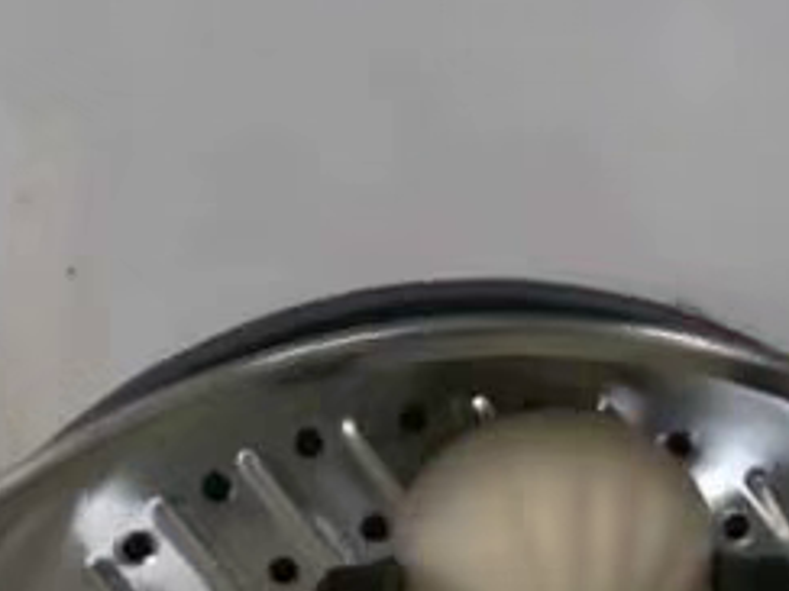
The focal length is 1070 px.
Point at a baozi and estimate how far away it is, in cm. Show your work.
Position in the image: (554, 540)
Endpoints: (400, 546), (713, 540)
Size in the image = √((713 − 400)² + (546 − 540)²) = 313 px
Actual size ≈ 7.1 cm
Depth = focal length × actual size ÷ size in the image = 1070 × 7.1 ÷ 313 = 24.3 cm
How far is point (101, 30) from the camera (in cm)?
36.8
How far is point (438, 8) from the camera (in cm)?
37.9
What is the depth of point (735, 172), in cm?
39.9
